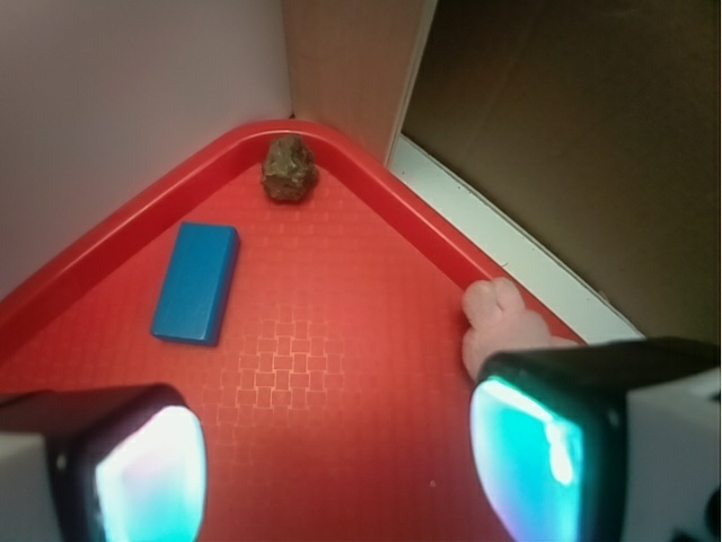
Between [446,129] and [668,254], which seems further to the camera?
[446,129]

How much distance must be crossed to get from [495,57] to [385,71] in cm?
5.5

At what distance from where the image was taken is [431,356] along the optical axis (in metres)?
0.191

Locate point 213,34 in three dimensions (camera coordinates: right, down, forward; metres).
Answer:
(-0.060, -0.113, 0.167)

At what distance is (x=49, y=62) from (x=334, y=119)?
0.448ft

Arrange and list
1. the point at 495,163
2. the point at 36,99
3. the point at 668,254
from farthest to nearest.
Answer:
the point at 495,163 > the point at 668,254 > the point at 36,99

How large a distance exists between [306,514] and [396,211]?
0.515ft

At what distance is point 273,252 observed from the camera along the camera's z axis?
0.207 meters

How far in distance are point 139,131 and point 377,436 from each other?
0.611 feet

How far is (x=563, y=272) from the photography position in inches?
8.60

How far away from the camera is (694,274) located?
0.533 feet

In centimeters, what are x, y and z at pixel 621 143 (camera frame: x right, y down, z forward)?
(12.0, -5.7, 15.1)

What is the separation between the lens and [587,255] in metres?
0.206

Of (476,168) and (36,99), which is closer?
(36,99)

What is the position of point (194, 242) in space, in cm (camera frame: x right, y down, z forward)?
(-7.8, -1.8, 19.4)

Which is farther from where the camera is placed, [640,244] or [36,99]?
[640,244]

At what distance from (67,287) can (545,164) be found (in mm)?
255

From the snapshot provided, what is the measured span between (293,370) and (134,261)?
107 millimetres

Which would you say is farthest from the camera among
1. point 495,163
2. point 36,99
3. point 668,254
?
point 495,163

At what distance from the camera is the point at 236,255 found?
202 millimetres

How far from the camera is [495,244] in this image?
0.222m

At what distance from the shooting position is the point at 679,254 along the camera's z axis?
162mm

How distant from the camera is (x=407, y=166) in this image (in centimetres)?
23.7
